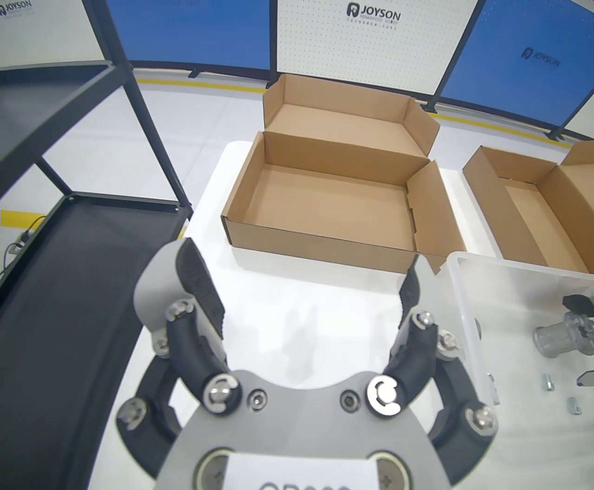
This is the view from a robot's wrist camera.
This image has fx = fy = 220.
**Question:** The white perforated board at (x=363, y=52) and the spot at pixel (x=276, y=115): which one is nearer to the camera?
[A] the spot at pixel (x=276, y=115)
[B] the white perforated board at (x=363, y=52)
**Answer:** [A]

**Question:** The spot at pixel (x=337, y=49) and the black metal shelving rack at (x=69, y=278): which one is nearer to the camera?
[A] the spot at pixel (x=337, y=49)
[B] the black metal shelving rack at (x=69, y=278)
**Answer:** [B]

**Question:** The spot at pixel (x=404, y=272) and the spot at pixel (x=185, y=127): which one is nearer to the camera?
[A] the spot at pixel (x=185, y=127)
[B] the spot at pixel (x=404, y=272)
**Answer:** [B]

